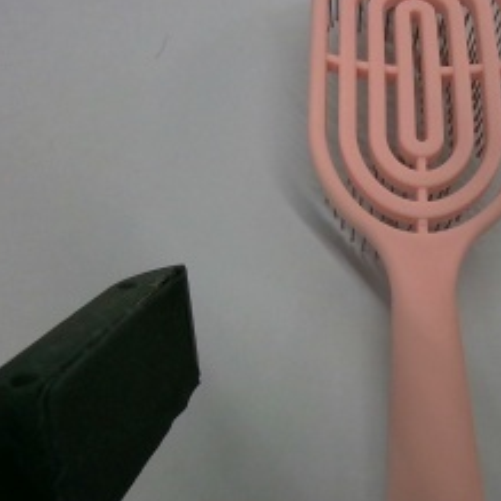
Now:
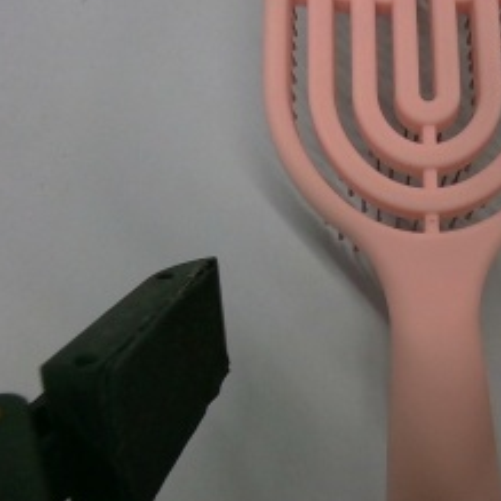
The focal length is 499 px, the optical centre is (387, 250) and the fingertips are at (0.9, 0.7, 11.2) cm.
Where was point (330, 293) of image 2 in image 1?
[342, 284]
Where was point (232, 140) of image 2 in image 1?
[268, 165]
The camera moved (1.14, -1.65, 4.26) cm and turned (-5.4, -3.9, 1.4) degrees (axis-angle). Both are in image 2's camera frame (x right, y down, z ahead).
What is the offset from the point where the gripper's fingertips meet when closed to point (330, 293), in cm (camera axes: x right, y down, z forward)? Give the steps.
In image 1: (342, 284)
Lens distortion: small
With the camera's turn undone = (342, 284) rotated by (5.4, 3.9, -1.4) degrees = (376, 238)
Parallax in y = 238 − 293 = -55 px
Pixels from centre = 238 − 250 = -12 px
Depth = (focal length × move down − pixels from centre × move ahead) ÷ parallax = (499 × (-1.65) − (-12) × 4.26) ÷ (-55) = (-823.35 − (-51.12)) ÷ (-55) = -772.23 ÷ (-55) = 14.0 cm
Right of the camera = (x − centre x) × depth ÷ focal length = (330 − 387) × 14.0 ÷ 499 = -1.6 cm
Down from the camera = (y − centre y) × depth ÷ focal length = (293 − 250) × 14.0 ÷ 499 = 1.2 cm
From the fingertips = (right, down, depth) − fingertips = (-1.6, 1.2, 14.0) − (0.9, 0.7, 11.2) = (-2.5, 0.5, 2.8) cm
Between the fingers? no
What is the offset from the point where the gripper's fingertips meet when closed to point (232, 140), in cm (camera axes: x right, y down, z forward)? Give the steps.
In image 1: (268, 165)
Lens distortion: small
With the camera's turn undone = (268, 165) rotated by (5.4, 3.9, -1.4) degrees = (299, 120)
Parallax in x = 299 − 232 = 67 px
Pixels from centre = 299 − 387 = -88 px
Depth = (focal length × move right − pixels from centre × move ahead) ÷ parallax = (499 × 1.14 − (-88) × 4.26) ÷ 67 = (568.86 − (-374.88)) ÷ 67 = 943.74 ÷ 67 = 14.1 cm
Right of the camera = (x − centre x) × depth ÷ focal length = (232 − 387) × 14.1 ÷ 499 = -4.4 cm
Down from the camera = (y − centre y) × depth ÷ focal length = (140 − 250) × 14.1 ÷ 499 = -3.1 cm
From the fingertips = (right, down, depth) − fingertips = (-4.4, -3.1, 14.1) − (0.9, 0.7, 11.2) = (-5.3, -3.8, 2.9) cm
Between the fingers? no
